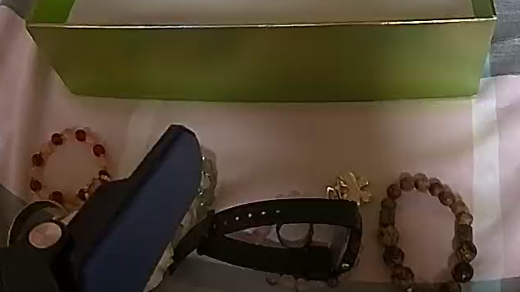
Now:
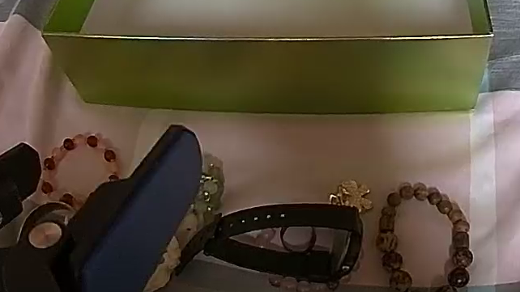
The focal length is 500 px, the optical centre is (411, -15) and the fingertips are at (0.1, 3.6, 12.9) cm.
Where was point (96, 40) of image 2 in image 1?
[84, 30]
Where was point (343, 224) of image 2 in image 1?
[342, 220]
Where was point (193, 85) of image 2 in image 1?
[185, 74]
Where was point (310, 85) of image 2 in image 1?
[306, 72]
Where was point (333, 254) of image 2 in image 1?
[332, 250]
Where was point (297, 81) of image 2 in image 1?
[293, 68]
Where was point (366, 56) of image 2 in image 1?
[364, 41]
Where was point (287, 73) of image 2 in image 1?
[283, 60]
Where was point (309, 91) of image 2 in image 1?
[304, 79]
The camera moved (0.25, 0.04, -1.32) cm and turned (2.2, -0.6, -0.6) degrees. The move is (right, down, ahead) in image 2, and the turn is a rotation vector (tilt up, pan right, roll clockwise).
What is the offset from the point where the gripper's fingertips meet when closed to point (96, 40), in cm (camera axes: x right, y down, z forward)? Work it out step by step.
Match in image 1: (84, 30)
Lens distortion: too large to triangulate
Depth ≈ 24.6 cm
Right of the camera ≈ -18.1 cm
Down from the camera ≈ 3.2 cm
Offset = (right, down, depth) - fingertips = (-18.1, 3.2, 24.6) - (0.1, 3.6, 12.9) = (-18.2, -0.4, 11.7) cm
Between the fingers? no
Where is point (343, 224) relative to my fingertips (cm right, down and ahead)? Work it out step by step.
Match in image 1: (342, 220)
Lens distortion: too large to triangulate
Depth ≈ 22.9 cm
Right of the camera ≈ -3.4 cm
Down from the camera ≈ 12.0 cm
Offset = (right, down, depth) - fingertips = (-3.4, 12.0, 22.9) - (0.1, 3.6, 12.9) = (-3.5, 8.4, 10.0) cm
Between the fingers? no
